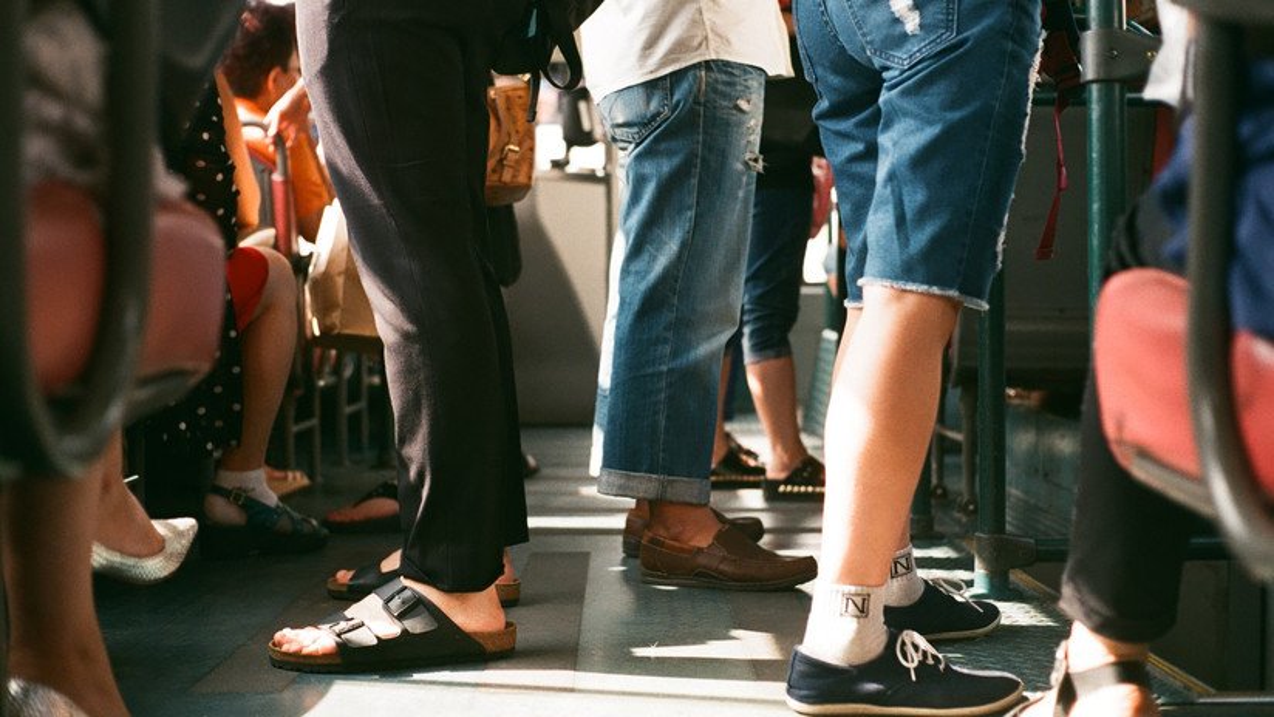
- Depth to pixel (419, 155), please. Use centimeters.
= 237.9
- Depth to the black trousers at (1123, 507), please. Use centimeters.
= 181.2
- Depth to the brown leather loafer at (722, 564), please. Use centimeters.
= 289.3
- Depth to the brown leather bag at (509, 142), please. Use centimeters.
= 320.7
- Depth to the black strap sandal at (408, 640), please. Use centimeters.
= 243.2
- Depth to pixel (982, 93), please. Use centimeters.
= 217.9
